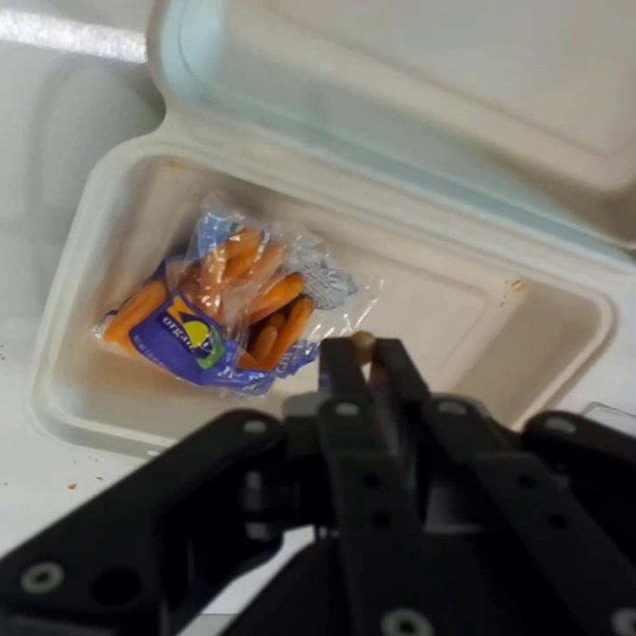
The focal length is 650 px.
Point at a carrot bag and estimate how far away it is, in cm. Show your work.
Location: (230, 316)
Endpoints: (189, 382), (296, 225)
Span in the image = sqrt((296 - 189)**2 + (382 - 225)**2) = 190 px
Real span ~ 8.5 cm
Distance = focal length * real span / span in the image = 650 * 8.5 / 190 = 29.1 cm
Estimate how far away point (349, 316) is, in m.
0.319
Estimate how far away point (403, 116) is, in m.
0.257
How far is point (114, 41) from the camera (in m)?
0.235
